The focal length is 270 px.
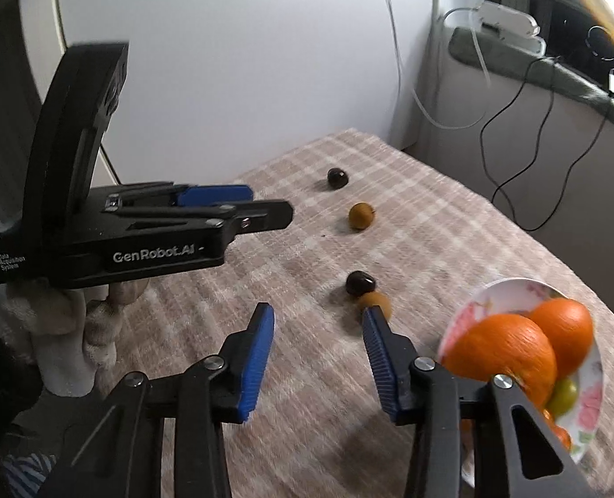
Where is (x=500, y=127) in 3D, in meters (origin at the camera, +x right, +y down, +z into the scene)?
(0.374, -0.235, 0.390)

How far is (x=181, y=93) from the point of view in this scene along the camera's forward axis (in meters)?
0.245

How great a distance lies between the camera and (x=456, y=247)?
243mm

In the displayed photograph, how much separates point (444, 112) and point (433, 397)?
2.040ft

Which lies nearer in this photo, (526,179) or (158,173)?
(158,173)

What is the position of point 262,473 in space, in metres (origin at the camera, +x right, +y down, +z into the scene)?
(-0.030, 0.146, 0.130)

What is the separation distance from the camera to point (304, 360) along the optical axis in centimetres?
18.6

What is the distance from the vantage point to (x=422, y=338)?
190 mm

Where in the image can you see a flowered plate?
[584,414]

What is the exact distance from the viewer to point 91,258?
0.080 metres

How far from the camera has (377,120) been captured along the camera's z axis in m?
0.481

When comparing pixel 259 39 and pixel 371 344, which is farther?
pixel 259 39

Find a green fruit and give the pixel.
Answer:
(564, 395)

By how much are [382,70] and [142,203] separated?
17.84 inches

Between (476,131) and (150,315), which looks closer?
(150,315)

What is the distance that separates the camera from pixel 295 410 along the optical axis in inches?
6.35

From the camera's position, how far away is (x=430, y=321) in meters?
0.198

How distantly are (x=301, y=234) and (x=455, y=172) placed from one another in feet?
1.553

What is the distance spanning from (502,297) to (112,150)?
1.319 feet
